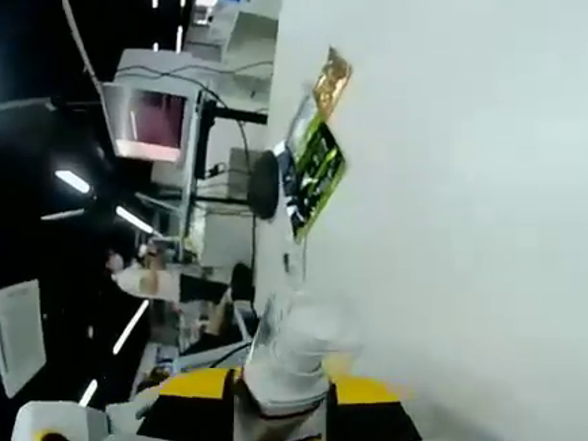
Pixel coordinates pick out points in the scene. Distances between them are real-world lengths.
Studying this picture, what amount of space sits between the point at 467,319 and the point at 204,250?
1665 millimetres

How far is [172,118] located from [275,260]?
0.484m

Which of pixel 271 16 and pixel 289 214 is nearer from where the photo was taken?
pixel 289 214

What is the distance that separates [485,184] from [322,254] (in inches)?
6.26

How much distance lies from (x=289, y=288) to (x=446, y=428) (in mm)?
226

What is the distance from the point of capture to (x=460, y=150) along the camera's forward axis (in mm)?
118

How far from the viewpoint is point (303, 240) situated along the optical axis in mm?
285

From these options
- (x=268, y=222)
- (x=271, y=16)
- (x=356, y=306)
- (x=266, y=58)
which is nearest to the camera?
(x=356, y=306)

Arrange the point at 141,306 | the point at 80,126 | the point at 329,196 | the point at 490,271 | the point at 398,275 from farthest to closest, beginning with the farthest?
the point at 141,306
the point at 80,126
the point at 329,196
the point at 398,275
the point at 490,271

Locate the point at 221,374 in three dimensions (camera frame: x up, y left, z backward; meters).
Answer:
(-0.057, 0.027, -0.093)

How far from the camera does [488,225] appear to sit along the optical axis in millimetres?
101

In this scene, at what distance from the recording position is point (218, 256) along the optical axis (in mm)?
1679

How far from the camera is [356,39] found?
8.43 inches

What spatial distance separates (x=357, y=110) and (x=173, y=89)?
49.7cm

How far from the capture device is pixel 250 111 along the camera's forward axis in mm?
781

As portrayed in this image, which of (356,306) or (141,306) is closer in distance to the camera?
(356,306)

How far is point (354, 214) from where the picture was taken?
0.204 metres

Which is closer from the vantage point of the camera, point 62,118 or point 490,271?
point 490,271

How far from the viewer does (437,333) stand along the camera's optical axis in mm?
118

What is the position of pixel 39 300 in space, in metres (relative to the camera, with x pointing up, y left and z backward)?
(-0.739, 2.481, -1.887)

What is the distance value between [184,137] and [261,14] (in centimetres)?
234.0

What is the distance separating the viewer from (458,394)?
0.096 metres

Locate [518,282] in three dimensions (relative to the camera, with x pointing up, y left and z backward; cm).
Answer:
(-2.1, -8.7, -8.3)
